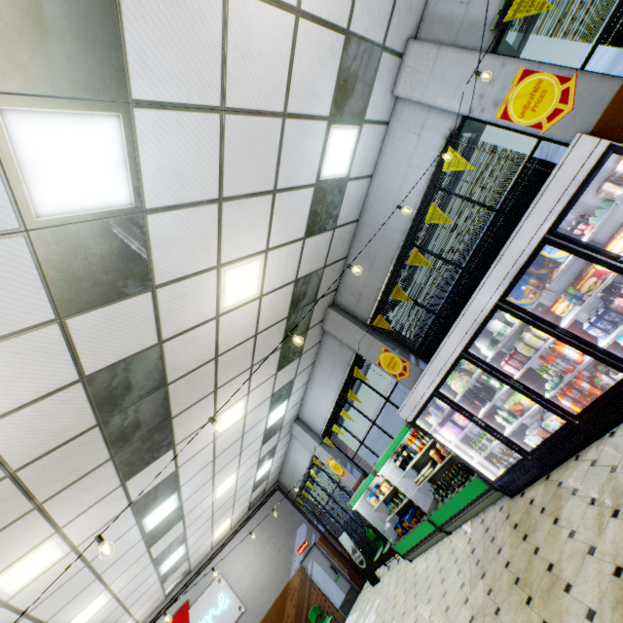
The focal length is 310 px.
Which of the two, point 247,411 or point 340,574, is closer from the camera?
point 247,411

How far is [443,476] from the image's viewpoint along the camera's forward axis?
745 cm

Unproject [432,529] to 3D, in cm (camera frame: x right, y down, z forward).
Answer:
(278, 499, 715)

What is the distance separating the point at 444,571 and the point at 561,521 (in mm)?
3319

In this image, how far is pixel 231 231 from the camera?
13.0ft

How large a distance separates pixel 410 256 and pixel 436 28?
336cm

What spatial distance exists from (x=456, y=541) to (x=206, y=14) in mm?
9019

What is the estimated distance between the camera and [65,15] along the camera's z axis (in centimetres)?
195

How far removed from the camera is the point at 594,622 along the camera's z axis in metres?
2.64

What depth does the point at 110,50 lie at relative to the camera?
219cm

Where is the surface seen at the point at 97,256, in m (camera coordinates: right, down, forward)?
(-1.97, -0.51, 2.87)

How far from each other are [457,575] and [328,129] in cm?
760

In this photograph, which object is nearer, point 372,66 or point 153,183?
point 153,183

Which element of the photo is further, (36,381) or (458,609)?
(458,609)

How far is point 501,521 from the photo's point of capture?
17.1 ft

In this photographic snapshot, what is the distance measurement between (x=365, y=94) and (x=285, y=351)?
510 cm

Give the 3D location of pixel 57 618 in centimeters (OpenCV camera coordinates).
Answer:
(-468, 567, 575)

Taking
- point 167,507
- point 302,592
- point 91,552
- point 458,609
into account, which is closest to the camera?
point 458,609

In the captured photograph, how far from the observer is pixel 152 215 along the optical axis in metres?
3.06

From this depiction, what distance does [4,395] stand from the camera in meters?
2.89

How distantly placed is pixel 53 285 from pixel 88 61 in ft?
5.74

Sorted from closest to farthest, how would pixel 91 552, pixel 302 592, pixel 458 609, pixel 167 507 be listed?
1. pixel 458 609
2. pixel 91 552
3. pixel 167 507
4. pixel 302 592

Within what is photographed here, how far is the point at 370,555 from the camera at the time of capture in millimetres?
10812
